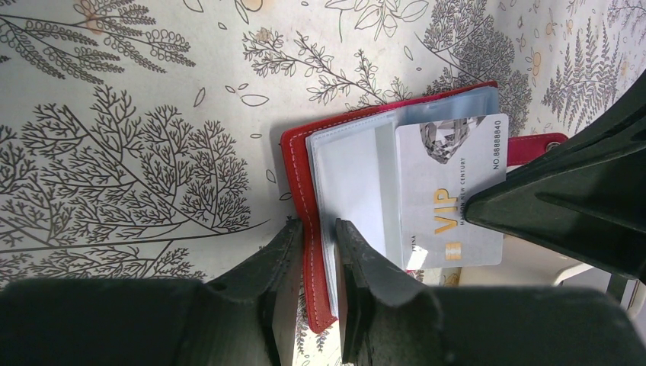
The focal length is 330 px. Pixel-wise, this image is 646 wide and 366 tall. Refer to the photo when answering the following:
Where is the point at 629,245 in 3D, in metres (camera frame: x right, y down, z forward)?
(0.144, 0.028, 0.153)

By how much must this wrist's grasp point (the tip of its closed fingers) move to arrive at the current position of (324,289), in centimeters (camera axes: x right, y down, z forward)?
(0.2, 3.2, 1.1)

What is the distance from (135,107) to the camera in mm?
107

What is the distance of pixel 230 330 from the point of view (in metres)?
0.048

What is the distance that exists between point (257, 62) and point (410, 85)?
8.6 cm

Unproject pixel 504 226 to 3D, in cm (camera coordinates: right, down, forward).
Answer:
(9.2, 2.1, 16.7)

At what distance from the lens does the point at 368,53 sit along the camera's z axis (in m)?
0.154

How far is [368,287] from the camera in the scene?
0.240ft

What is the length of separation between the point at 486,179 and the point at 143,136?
0.511ft

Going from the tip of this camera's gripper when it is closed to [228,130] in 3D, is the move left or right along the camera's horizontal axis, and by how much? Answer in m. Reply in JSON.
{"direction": "left", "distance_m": 0.035}

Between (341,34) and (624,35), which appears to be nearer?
(341,34)

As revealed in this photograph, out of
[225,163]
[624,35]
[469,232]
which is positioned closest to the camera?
[225,163]

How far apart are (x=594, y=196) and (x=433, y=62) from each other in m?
0.102

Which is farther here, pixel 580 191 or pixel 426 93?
pixel 426 93

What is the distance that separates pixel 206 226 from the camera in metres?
0.129

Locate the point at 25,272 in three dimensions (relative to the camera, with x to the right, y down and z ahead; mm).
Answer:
(-93, 27, 101)

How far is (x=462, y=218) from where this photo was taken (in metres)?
0.177

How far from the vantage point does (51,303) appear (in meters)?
0.032

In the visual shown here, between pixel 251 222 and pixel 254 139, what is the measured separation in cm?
3.5

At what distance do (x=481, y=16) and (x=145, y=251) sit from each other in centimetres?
21.5

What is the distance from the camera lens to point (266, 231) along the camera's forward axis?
14.4 cm

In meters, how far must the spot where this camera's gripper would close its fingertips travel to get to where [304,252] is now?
0.013

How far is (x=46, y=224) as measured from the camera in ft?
0.330

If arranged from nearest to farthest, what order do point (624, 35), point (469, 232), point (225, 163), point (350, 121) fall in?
point (225, 163)
point (350, 121)
point (469, 232)
point (624, 35)

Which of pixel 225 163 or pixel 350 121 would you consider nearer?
pixel 225 163

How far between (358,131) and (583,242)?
12.4 centimetres

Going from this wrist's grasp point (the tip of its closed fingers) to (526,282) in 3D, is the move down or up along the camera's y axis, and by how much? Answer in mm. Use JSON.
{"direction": "down", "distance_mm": 38}
